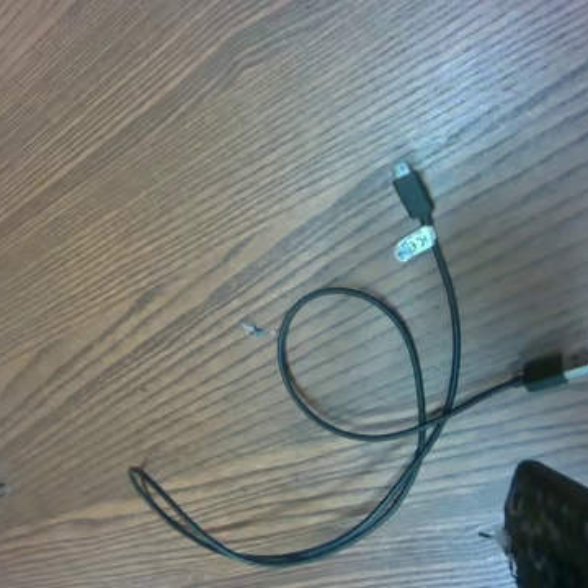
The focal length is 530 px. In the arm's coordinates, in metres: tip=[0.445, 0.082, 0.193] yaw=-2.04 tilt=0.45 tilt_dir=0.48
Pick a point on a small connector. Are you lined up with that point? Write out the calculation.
Small connector: at (552, 369)
Spot straight below the gripper: (392, 296)
Gap right in the image ~ 0.076 m
Gap up in the image ~ -0.029 m
Image right, in the arm's axes = (cos(yaw), sin(yaw)) = (cos(-2.04), sin(-2.04)) = (-0.452, -0.892)
Image up, in the arm's axes = (-sin(yaw), cos(yaw)) = (0.892, -0.452)
Move = gap right * image right + gap up * image up = 0.076 * (-0.452, -0.892) + (-0.029) * (0.892, -0.452) = (-0.060, -0.055) m
New position = tip + move = (0.445, 0.082) + (-0.060, -0.055) = (0.385, 0.027) m
Length of the move = sqrt((-0.060)**2 + (-0.055)**2) = 0.081 m
Lined up (within 0.02 m)? 0.081 >= 0.02, so no
